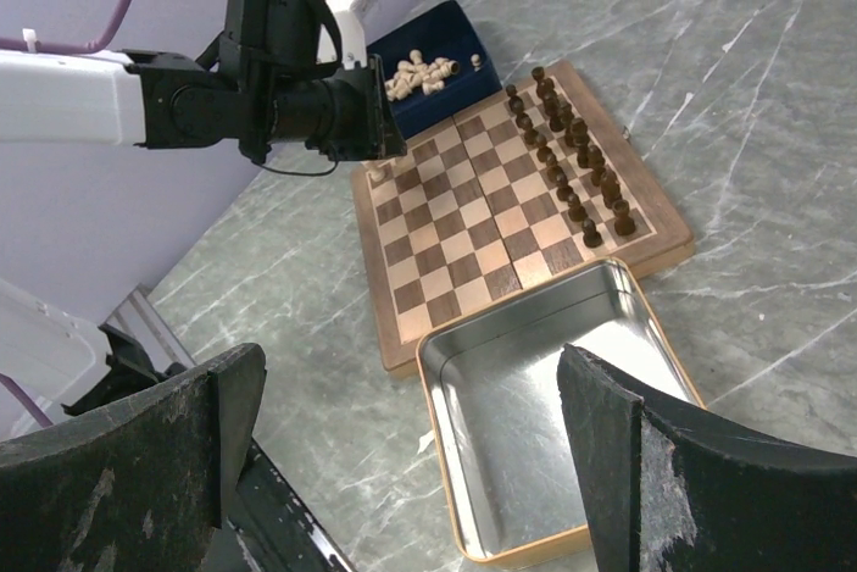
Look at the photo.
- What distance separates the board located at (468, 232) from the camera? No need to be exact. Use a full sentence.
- The image puts the board located at (468, 232) at a depth of 523 millimeters.
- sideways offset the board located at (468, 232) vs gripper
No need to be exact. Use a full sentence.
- Laterally, the board located at (468, 232) lies away from the gripper tips by 43 millimeters to the right.
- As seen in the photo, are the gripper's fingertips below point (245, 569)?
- No.
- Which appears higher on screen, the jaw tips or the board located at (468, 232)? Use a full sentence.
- The board located at (468, 232) is higher in the frame.
